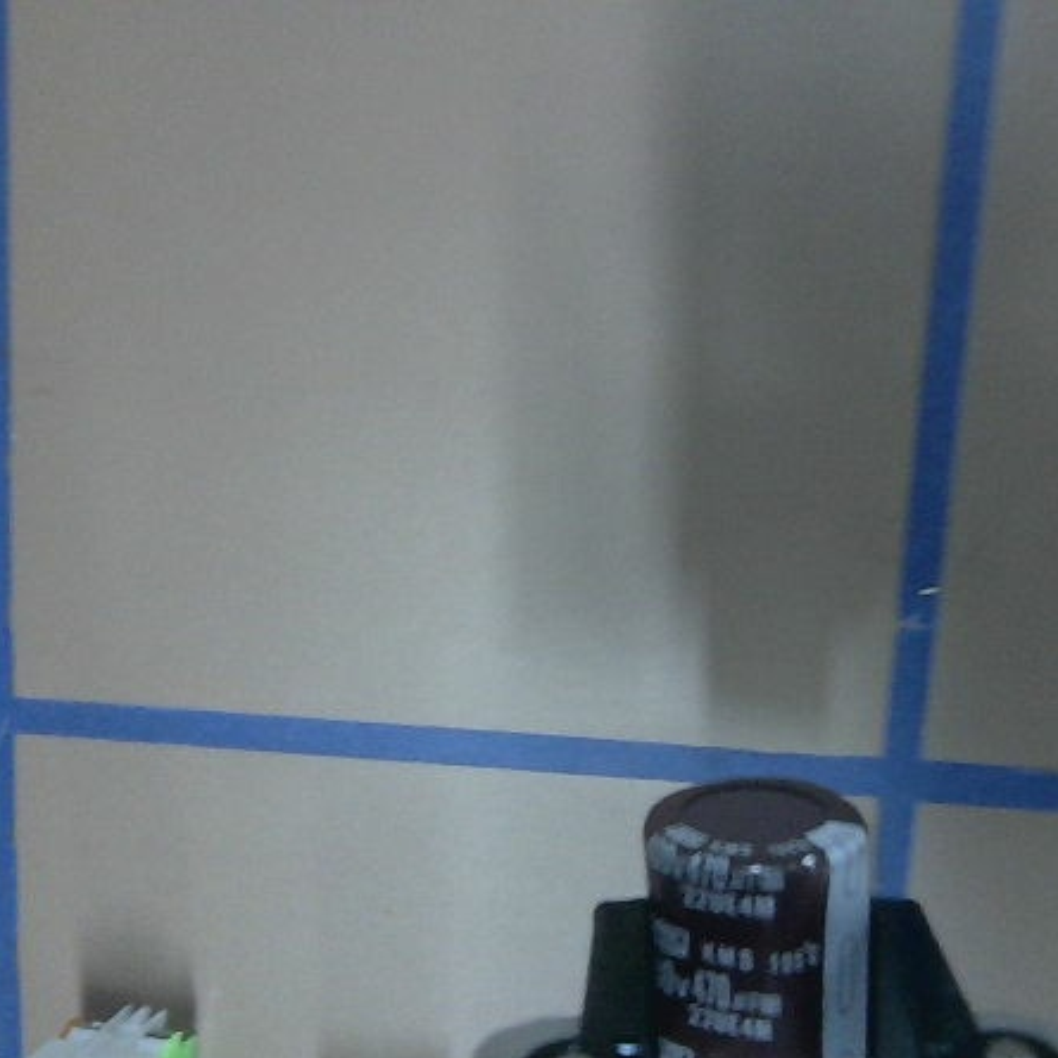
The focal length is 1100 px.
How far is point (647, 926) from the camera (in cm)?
14.7
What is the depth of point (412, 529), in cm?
26.5
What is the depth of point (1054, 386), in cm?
25.1
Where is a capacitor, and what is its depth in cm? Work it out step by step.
Location: (754, 861)
Opposite edges: (652, 960), (866, 960)
Size in pixels = 866 - 652 = 214 px
Physical size ≈ 2.9 cm
Depth = focal length * physical size / size in pixels = 1100 * 2.9 / 214 = 14.9 cm
